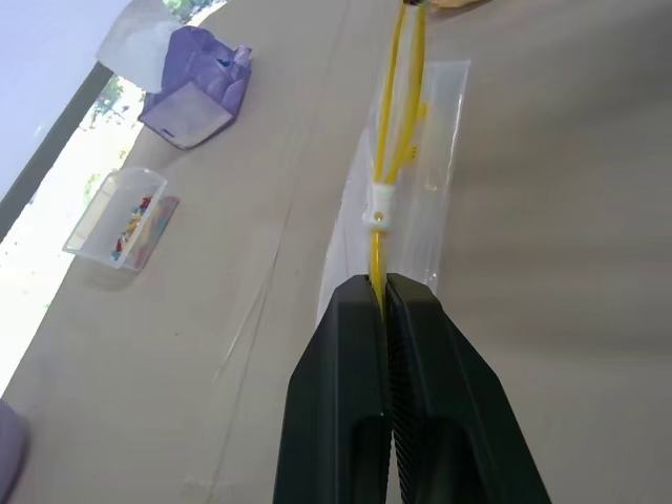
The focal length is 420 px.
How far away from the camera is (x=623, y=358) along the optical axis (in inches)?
5.61

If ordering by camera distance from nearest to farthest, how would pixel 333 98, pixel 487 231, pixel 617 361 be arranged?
pixel 617 361
pixel 487 231
pixel 333 98

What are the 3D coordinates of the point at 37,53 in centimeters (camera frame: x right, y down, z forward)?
(-47.2, -32.4, 64.1)

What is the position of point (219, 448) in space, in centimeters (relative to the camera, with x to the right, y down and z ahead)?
(-6.4, 10.5, 22.7)

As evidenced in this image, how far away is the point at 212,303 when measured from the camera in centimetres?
28.9

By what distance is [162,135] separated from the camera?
1.414 ft

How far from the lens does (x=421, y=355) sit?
0.220ft

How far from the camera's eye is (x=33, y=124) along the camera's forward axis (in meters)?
0.629

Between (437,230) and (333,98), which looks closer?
(437,230)

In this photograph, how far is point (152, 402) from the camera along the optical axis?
27.8 cm

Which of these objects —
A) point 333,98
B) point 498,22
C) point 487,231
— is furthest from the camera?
point 333,98

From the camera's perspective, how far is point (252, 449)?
0.214m

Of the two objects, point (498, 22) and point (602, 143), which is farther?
point (498, 22)

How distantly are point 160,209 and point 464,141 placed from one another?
0.284 meters

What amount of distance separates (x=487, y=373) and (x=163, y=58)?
0.430 m

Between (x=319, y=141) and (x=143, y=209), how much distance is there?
0.195m

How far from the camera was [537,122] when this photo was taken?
204mm

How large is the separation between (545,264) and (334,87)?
0.225 m

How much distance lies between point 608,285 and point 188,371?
24.0cm

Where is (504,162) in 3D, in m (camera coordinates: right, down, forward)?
(0.083, -0.048, 0.205)

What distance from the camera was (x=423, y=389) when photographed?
0.062 m

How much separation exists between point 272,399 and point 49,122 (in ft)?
2.201

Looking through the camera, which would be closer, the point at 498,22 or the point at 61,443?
the point at 498,22
